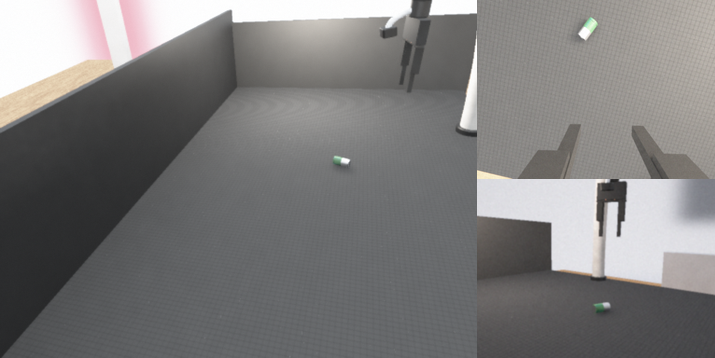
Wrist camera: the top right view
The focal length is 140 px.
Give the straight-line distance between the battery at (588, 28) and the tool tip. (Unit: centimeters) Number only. 26.3
